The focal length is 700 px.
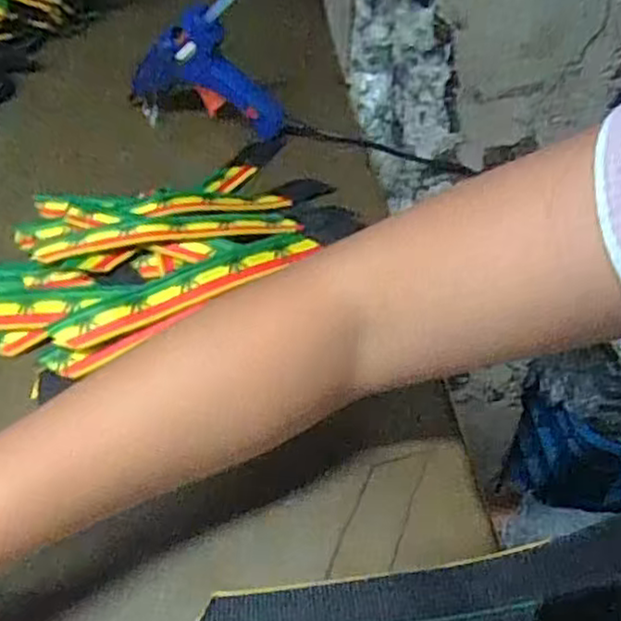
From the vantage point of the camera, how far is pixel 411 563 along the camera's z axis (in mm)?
342

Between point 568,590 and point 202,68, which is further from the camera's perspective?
point 202,68

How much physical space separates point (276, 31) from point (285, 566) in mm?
602

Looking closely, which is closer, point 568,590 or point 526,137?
point 568,590

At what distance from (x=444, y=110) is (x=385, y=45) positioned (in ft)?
0.228

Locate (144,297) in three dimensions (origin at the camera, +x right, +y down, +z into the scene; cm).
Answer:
(-10.1, -0.6, 43.5)

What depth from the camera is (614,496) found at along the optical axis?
0.896 metres

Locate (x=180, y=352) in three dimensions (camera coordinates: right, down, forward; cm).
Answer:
(-5.4, 1.9, 29.3)

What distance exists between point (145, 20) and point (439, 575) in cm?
62.4

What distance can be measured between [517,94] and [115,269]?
33.8cm

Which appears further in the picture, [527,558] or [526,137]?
[526,137]

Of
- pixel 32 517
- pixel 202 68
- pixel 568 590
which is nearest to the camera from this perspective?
pixel 32 517

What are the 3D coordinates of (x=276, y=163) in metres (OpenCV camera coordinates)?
(-0.029, -0.121, 0.613)

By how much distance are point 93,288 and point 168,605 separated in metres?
0.208

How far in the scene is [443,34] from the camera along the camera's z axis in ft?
1.733

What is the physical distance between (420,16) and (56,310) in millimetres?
323

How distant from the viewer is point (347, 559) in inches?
13.64

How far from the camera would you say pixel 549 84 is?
1.853 ft

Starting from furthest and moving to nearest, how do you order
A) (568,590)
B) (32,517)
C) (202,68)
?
(202,68) → (568,590) → (32,517)

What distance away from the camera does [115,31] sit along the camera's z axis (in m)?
0.757

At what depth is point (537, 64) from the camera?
1.820 ft

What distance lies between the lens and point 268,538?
355 mm

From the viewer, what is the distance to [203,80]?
57.6 cm
